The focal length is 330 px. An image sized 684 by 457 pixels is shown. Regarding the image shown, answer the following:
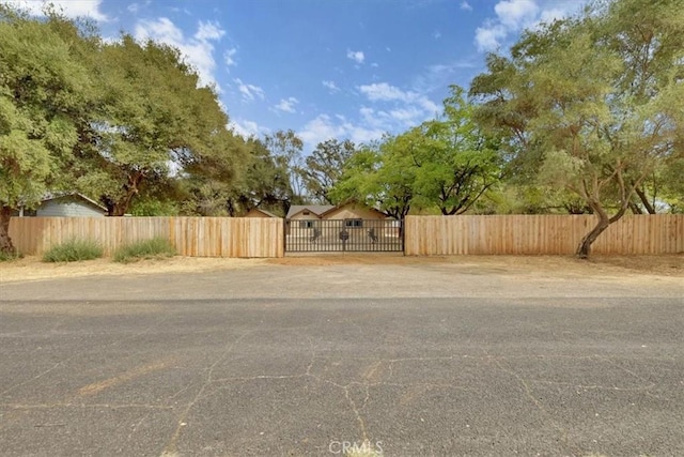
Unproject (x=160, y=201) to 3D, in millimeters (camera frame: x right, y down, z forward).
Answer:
(-10206, -1505, 18578)

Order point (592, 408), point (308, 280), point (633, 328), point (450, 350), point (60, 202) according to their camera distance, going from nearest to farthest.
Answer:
point (592, 408), point (450, 350), point (633, 328), point (308, 280), point (60, 202)

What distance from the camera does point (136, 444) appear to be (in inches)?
79.5

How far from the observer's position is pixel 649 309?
4906 mm

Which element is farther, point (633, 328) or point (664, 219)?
point (664, 219)

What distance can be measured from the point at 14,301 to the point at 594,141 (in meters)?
13.9

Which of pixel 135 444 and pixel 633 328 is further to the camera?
pixel 633 328

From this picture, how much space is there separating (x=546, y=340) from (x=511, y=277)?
180 inches

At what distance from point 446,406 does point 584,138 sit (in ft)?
34.0

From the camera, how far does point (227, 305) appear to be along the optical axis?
5395 millimetres

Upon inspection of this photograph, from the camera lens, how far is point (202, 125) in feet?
49.1

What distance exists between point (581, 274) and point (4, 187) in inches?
623

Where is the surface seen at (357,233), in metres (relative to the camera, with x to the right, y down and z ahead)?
(0.89, 0.31, 18.89)

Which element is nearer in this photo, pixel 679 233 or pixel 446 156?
pixel 679 233

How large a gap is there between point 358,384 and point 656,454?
6.19 ft

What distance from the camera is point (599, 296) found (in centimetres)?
575

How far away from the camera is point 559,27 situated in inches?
441

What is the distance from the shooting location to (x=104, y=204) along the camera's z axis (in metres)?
18.6

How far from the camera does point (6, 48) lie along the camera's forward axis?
9391 millimetres

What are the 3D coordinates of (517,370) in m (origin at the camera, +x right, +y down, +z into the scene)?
(1.58, 1.28, 2.97)

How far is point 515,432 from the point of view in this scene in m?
2.12

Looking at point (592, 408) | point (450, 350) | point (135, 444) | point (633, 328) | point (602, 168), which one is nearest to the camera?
point (135, 444)

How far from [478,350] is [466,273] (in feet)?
18.1
